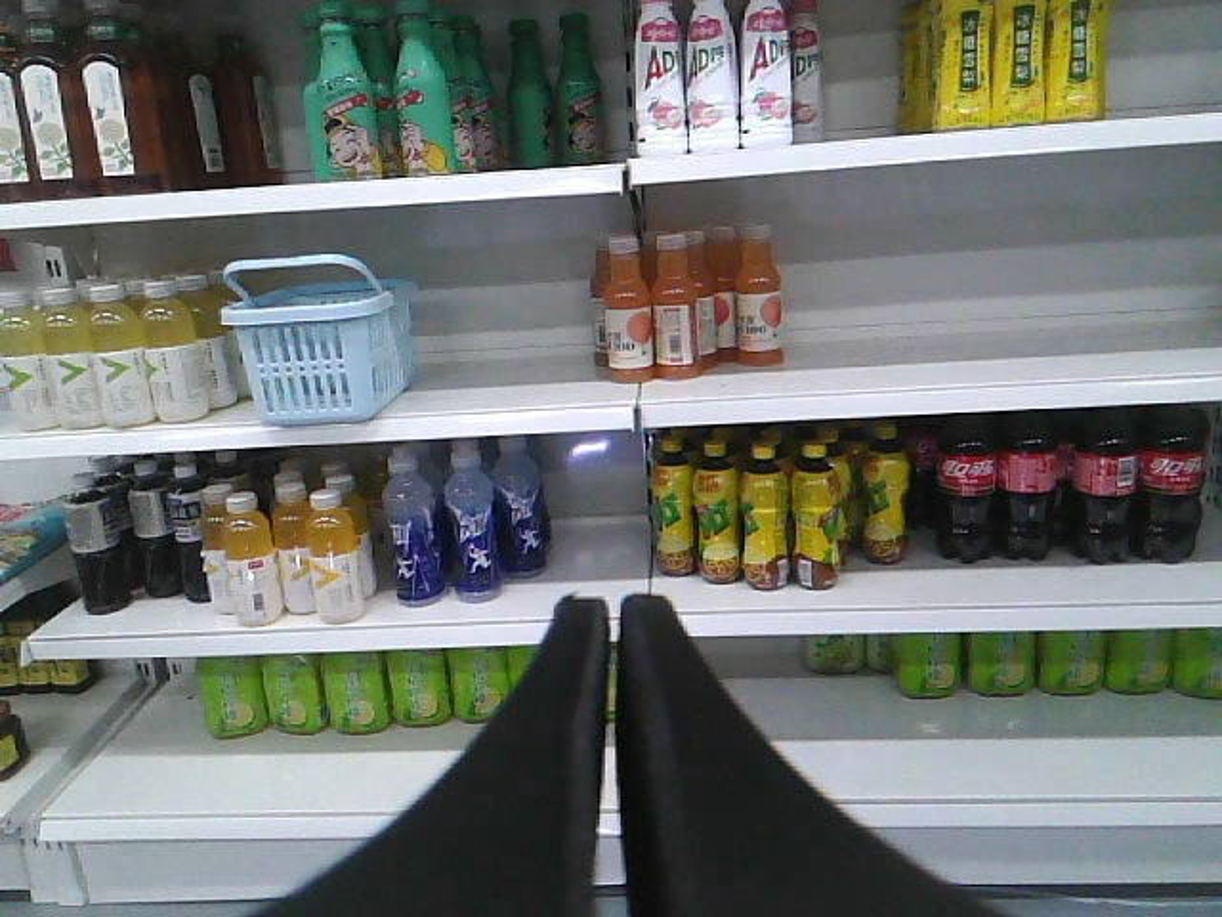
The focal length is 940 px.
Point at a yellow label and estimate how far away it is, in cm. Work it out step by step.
Pixel: (1016, 39)
Edges: (994, 62), (1044, 63)
Size in the image = √((1044 - 994)² + (63 - 62)²) = 50 px
Physical size ≈ 5.7 cm
Depth = focal length × physical size / size in the image = 940 × 5.7 / 50 = 107.2 cm
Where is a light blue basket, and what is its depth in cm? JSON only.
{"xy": [329, 352], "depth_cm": 114.9}
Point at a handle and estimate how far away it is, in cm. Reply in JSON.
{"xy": [249, 266], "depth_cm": 113.0}
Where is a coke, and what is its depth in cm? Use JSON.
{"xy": [965, 447], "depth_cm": 130.0}
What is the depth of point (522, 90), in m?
1.35
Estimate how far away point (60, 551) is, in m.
1.50
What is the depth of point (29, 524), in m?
1.48
